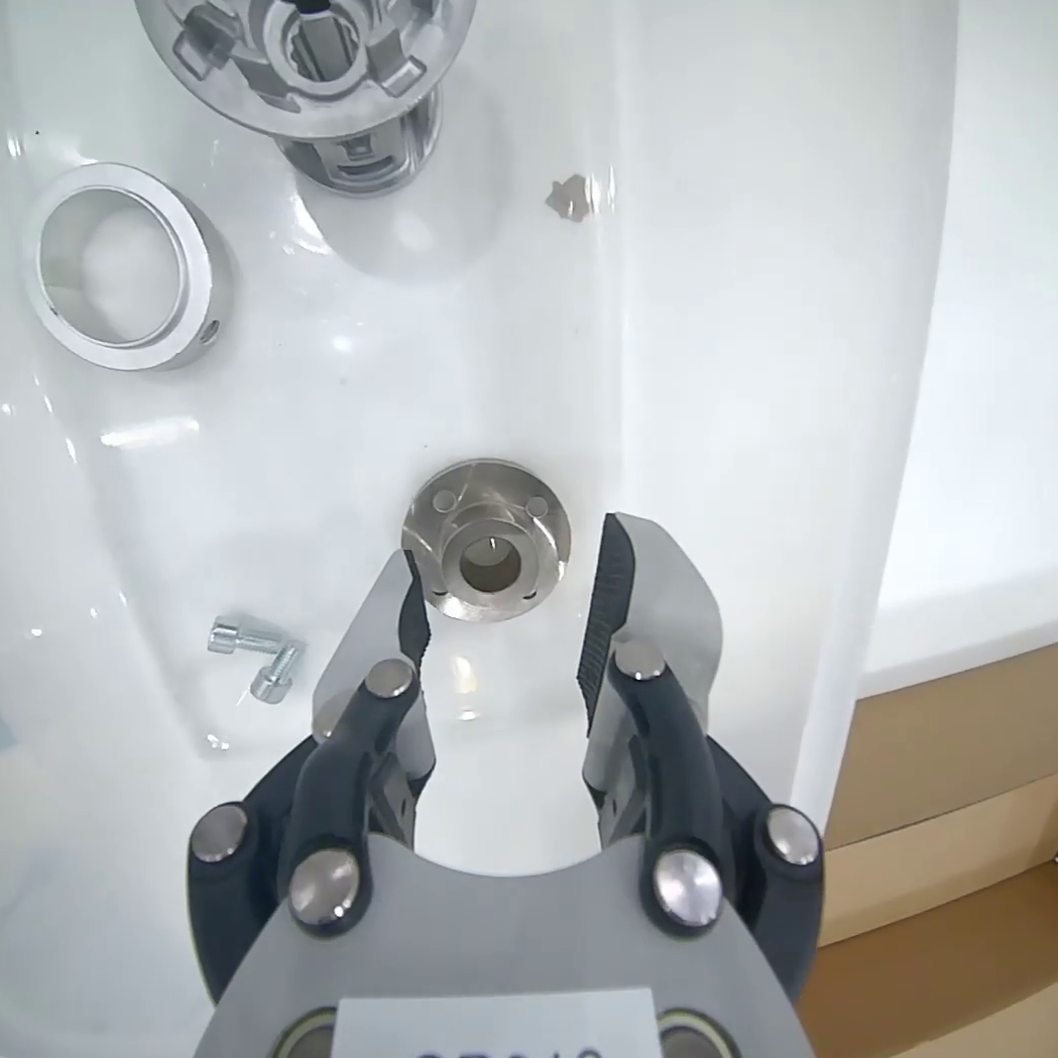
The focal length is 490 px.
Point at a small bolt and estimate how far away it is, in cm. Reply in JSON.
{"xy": [271, 686], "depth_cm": 17.0}
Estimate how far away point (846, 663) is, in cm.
20.1
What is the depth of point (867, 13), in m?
0.128
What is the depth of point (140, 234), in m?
0.125
